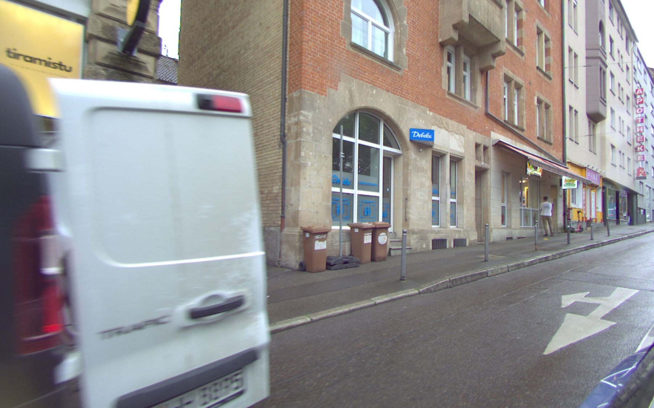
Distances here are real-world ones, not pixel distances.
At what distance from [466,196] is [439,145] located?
231 centimetres

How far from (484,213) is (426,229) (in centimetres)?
448

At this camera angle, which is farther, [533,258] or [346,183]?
[533,258]

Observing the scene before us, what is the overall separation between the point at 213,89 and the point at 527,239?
1523 centimetres

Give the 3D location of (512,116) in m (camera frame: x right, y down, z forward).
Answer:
(8.05, -3.66, 15.54)

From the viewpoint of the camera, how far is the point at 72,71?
1.29 meters

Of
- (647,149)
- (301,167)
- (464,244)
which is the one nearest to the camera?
(301,167)

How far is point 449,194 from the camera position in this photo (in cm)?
1173

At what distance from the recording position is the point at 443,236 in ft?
37.1

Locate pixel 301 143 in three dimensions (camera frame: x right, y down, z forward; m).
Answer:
(-0.54, -1.26, 7.69)

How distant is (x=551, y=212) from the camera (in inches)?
670

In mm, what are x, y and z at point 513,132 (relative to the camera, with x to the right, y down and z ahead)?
(7941, -2940, 15250)

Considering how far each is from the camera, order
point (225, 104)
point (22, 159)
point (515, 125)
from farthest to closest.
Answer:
point (515, 125) > point (225, 104) > point (22, 159)

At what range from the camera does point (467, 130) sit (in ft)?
41.4

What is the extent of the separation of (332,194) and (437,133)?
466 centimetres

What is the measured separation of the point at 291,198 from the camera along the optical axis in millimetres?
7849

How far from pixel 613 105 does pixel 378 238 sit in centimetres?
2841

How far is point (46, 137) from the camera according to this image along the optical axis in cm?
122

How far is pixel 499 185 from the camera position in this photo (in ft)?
46.8

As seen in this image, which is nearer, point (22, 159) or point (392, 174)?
point (22, 159)

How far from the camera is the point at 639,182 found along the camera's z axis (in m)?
33.9

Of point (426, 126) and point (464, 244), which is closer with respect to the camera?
point (426, 126)

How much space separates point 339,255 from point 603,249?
11.4 m
